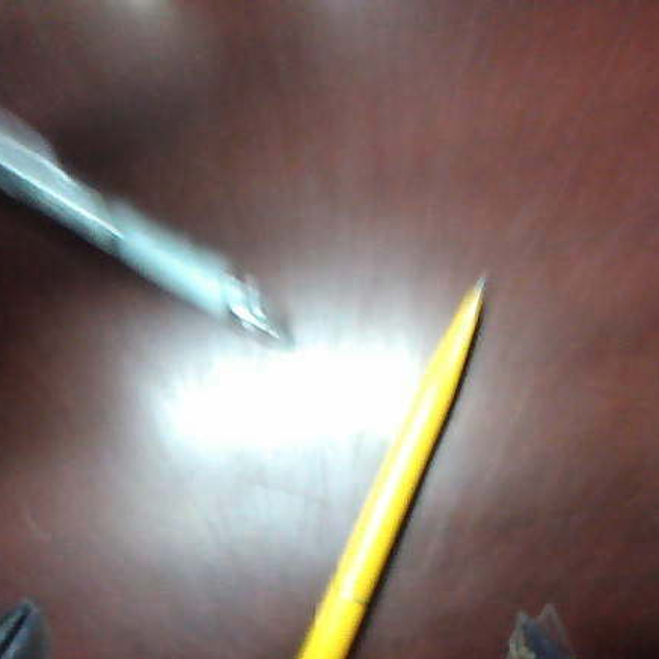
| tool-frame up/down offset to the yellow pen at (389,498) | Down: 3.2 cm |
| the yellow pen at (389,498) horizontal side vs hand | Right |
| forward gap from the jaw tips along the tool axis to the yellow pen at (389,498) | 6.0 cm |
